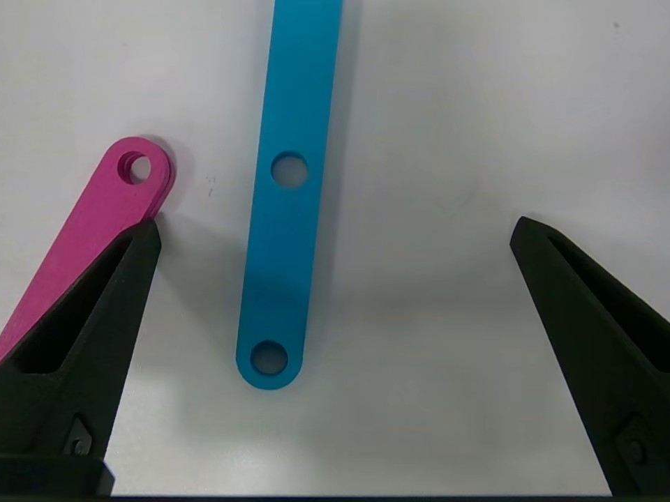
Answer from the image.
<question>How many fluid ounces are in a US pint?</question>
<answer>There are 16 US fluid ounces in a US pint.</answer>
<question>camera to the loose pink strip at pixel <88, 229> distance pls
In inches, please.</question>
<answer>4.6</answer>
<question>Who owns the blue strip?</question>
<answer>The photo can't show that.</answer>
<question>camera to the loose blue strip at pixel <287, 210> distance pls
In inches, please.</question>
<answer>4.7</answer>
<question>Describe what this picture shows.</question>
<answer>A blue strip and a pink strip, both with round holes, lie on a pale surface between two black gripper fingers.</answer>
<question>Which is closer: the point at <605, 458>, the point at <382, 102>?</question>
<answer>point at <605, 458></answer>
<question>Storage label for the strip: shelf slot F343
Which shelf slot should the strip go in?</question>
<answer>Slot F343</answer>
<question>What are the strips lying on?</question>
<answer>A pale, smooth surface.</answer>
